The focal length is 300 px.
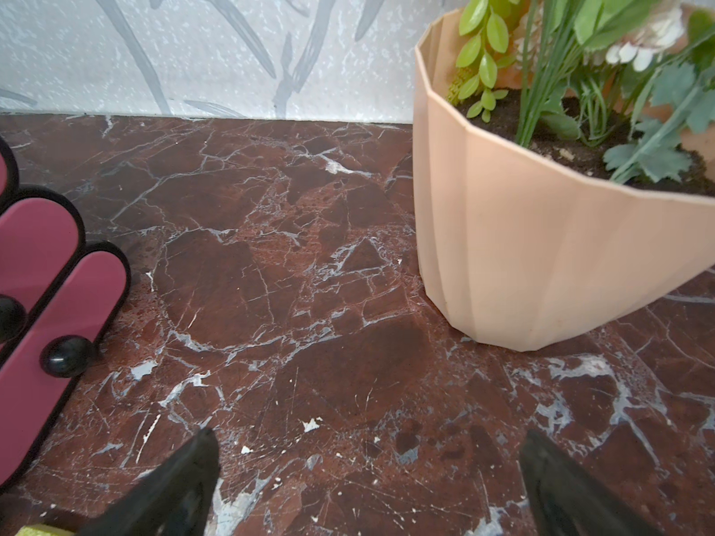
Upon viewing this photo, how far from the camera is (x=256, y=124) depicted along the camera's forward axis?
47.0cm

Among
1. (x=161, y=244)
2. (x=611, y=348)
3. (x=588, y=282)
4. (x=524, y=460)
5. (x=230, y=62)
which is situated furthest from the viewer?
(x=230, y=62)

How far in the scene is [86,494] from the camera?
8.66 inches

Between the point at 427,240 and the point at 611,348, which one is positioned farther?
the point at 611,348

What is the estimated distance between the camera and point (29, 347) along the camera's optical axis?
22.5 centimetres

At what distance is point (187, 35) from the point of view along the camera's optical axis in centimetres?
43.9

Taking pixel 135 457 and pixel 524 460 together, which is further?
pixel 135 457

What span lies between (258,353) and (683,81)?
1.049 ft

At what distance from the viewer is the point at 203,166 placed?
41.9 cm

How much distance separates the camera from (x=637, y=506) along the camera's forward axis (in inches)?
7.69

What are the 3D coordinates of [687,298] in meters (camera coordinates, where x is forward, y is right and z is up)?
(0.274, 0.312, -0.026)

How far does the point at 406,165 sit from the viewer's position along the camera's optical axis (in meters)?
0.399

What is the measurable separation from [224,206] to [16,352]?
8.48 inches

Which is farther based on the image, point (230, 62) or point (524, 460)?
point (230, 62)

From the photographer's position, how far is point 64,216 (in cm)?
24.3

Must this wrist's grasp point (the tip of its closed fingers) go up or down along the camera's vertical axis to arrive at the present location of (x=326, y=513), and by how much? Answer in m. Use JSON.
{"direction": "down", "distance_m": 0.105}

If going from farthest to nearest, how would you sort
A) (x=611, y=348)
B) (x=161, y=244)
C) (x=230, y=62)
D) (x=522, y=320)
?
(x=230, y=62), (x=161, y=244), (x=611, y=348), (x=522, y=320)

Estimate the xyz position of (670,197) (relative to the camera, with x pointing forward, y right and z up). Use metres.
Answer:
(0.096, 0.103, 0.022)

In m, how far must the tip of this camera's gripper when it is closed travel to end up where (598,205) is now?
0.112

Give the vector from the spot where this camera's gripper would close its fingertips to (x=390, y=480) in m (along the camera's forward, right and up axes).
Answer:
(0.118, 0.021, -0.090)

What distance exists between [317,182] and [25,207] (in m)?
0.258

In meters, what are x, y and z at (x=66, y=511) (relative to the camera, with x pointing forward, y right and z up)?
(0.215, -0.204, -0.159)

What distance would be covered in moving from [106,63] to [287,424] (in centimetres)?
58.8

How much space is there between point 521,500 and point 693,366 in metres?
0.187

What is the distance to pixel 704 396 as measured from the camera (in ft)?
0.751

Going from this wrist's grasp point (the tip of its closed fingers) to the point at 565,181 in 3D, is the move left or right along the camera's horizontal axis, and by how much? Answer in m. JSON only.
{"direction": "right", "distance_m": 0.072}

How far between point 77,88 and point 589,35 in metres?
0.718
